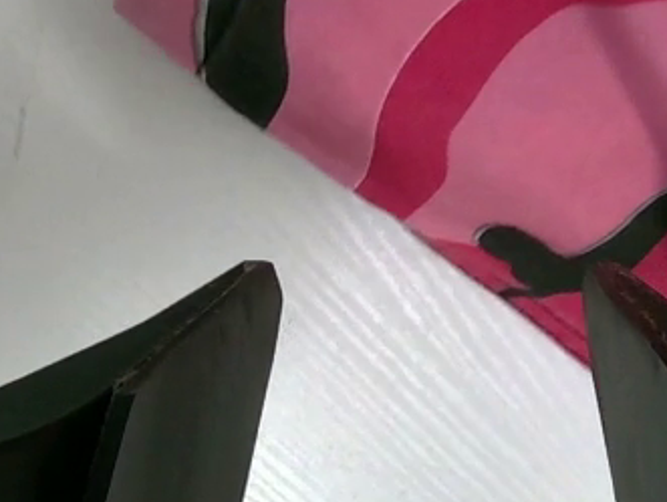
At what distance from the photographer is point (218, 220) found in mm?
204

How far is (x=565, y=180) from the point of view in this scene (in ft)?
0.706

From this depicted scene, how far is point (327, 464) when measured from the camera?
0.232 metres

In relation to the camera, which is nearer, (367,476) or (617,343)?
(617,343)

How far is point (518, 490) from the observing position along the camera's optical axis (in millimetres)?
245

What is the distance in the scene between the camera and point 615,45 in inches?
8.04

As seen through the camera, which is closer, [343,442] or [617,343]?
[617,343]

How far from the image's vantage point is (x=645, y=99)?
0.210m

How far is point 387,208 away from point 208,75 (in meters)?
0.056

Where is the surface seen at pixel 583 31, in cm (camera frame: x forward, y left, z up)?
(20.2, -6.7, 5.9)

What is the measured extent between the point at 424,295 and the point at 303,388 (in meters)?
0.042

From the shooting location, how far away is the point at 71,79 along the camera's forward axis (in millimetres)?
190

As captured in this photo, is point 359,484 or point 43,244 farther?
point 359,484

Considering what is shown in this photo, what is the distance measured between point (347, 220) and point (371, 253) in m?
0.011

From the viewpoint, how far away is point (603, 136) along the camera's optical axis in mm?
213

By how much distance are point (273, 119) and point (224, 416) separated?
95 mm

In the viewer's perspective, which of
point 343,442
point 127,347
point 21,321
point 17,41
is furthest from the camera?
point 343,442

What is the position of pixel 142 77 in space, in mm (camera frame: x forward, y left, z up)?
(192, 44, 41)

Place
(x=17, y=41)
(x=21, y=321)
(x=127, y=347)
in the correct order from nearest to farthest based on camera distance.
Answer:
(x=127, y=347), (x=17, y=41), (x=21, y=321)

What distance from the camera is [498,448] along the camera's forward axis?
238 mm

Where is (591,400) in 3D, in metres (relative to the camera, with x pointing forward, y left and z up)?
(0.243, -0.081, -0.047)

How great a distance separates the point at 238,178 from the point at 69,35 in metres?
0.050

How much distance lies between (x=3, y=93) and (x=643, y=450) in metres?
0.158
